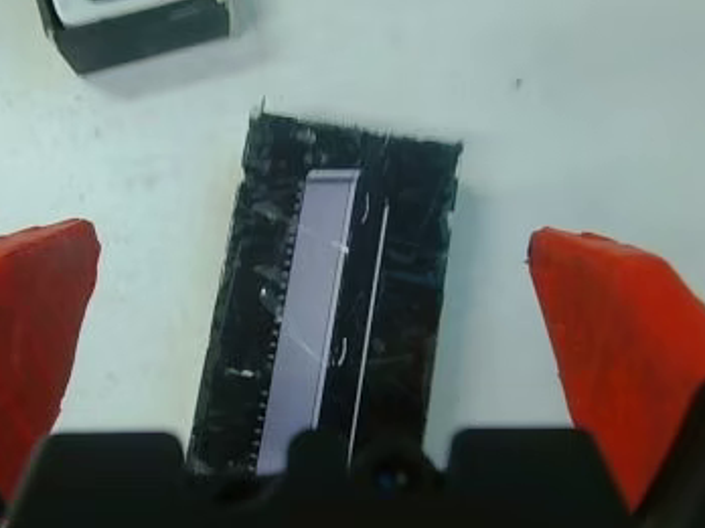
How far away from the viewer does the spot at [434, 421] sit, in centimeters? About 16 centimeters.
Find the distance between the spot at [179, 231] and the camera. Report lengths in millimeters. About 167 millimeters.
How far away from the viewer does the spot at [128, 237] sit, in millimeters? About 166 millimeters.
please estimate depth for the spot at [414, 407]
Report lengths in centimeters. About 14 centimeters.
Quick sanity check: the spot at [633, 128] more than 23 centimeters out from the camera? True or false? False.
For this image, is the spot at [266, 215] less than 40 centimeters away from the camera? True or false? True.
